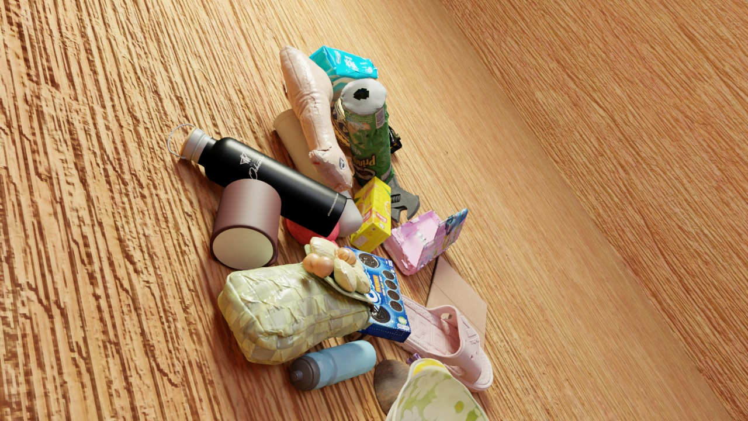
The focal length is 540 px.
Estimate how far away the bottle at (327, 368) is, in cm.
61.5
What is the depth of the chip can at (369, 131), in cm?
89.5
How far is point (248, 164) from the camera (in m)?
0.654
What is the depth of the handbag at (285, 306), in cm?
59.3
